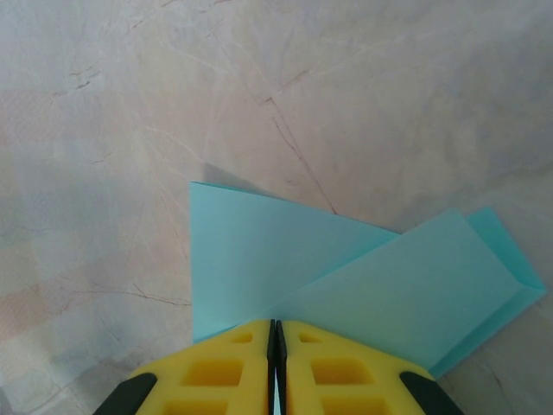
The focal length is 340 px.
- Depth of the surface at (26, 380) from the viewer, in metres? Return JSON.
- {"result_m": 0.258}
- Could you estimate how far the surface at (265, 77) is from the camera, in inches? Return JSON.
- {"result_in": 3.0}
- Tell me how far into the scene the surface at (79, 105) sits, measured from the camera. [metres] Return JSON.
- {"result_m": 0.124}
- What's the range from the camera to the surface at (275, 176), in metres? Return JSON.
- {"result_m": 0.082}
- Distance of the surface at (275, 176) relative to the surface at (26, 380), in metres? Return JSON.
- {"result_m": 0.294}
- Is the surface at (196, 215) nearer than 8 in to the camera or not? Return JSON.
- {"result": true}
